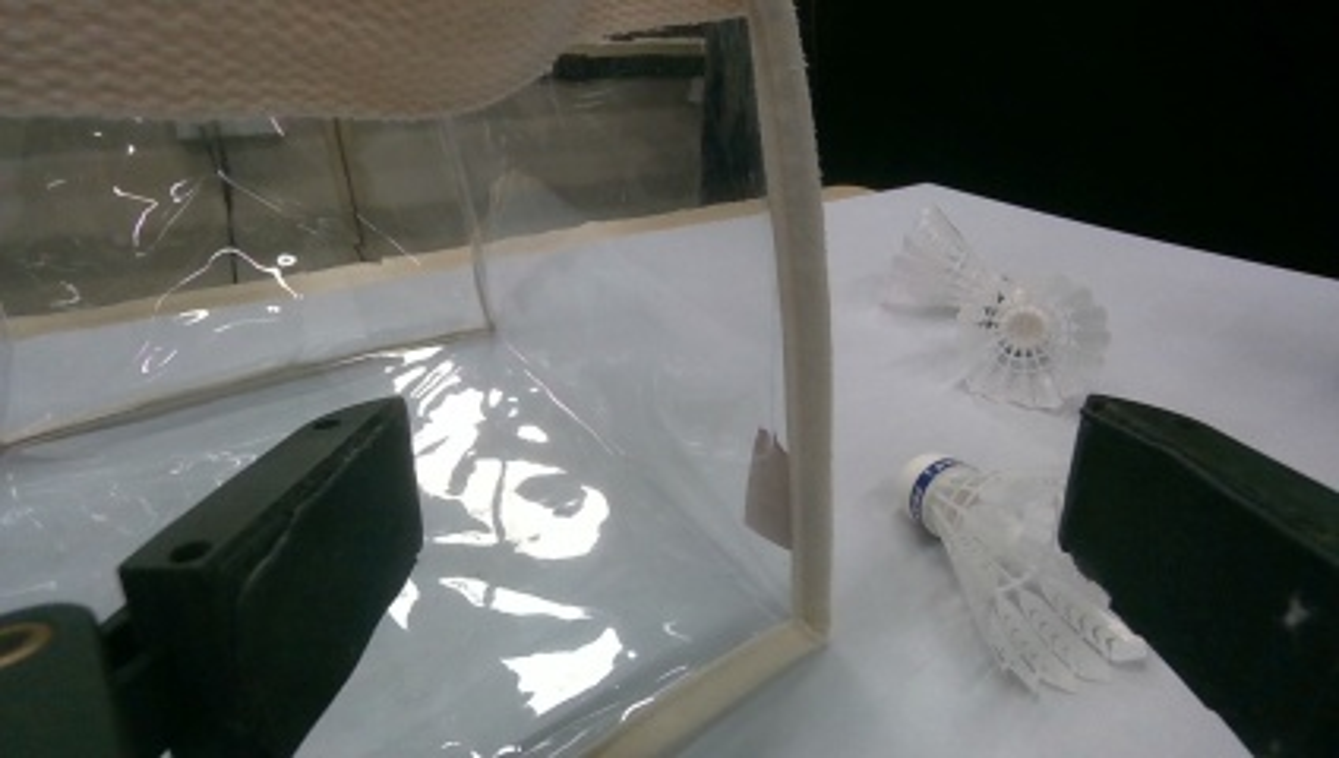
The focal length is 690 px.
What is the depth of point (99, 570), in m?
0.213
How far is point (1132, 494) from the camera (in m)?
0.080
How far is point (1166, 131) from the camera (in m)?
0.788
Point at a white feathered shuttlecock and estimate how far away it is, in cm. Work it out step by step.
Pixel: (942, 276)
Edges: (903, 239), (959, 304)
Apparent size = sqrt((959 - 903)**2 + (304 - 239)**2) = 86 px
Real size ~ 4.9 cm
Distance = focal length * real size / apparent size = 690 * 4.9 / 86 = 39.3 cm
